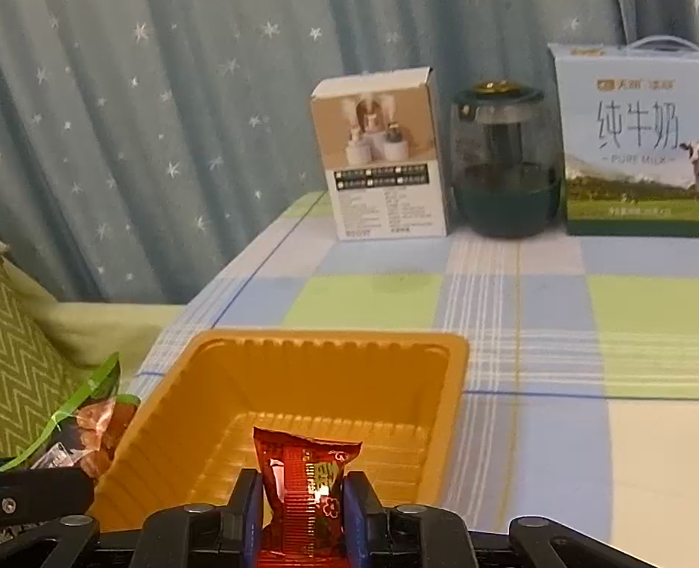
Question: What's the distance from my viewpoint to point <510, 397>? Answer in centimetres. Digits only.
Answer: 40.5

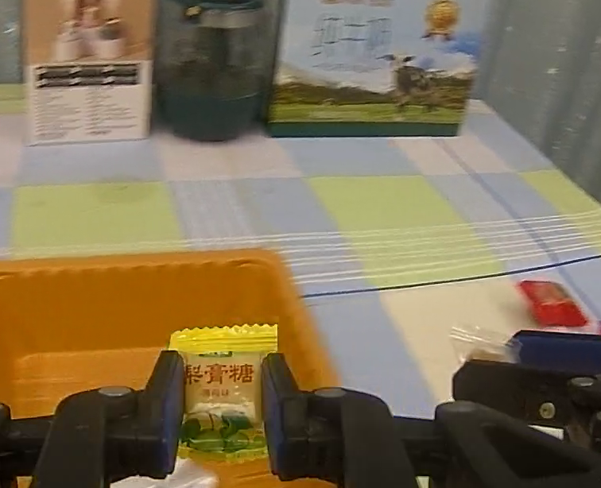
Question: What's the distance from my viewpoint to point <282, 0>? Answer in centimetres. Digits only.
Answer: 60.4

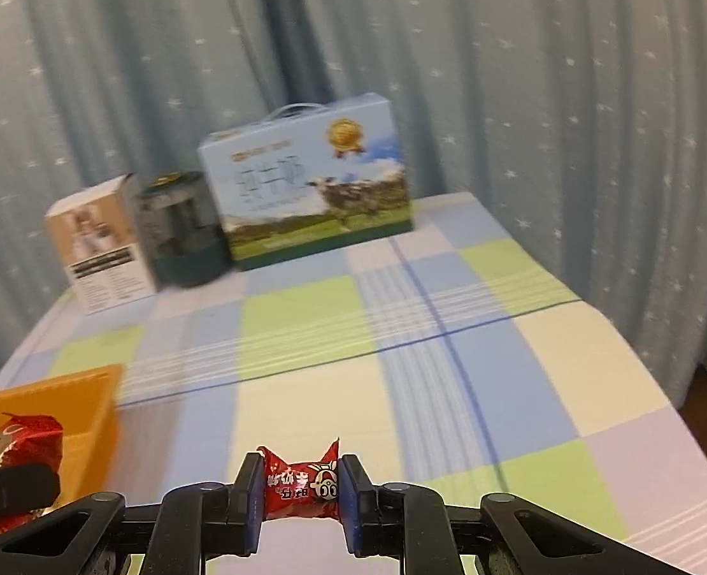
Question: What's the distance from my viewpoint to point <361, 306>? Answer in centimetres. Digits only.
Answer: 56.9

